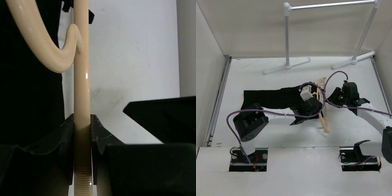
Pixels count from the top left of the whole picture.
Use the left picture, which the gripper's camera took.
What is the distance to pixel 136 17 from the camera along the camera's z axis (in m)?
0.358

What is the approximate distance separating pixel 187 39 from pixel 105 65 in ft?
1.267

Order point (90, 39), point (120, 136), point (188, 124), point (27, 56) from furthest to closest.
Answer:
point (120, 136) > point (90, 39) > point (27, 56) > point (188, 124)

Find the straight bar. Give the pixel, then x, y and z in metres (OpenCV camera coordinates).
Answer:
(81, 73), at (-0.013, -0.019, 0.128)

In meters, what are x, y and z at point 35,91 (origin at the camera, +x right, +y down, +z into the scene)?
(-0.079, -0.009, 0.200)

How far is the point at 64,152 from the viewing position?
70 millimetres

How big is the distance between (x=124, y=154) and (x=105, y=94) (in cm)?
25.8

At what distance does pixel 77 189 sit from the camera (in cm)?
11.1

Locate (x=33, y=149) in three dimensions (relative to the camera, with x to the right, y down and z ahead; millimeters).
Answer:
(-28, 23, 69)

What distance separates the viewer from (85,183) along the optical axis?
11.1cm

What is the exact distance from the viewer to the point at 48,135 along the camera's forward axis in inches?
3.59

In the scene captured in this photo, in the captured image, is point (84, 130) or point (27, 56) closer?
point (84, 130)

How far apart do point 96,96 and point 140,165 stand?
0.244m

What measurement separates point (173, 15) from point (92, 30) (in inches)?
13.77

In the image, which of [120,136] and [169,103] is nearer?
[169,103]

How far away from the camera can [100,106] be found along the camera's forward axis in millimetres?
280

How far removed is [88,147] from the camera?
0.116 meters

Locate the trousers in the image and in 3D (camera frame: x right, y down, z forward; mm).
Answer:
[5, 90], at (-106, -9, 179)

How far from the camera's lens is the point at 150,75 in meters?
0.394
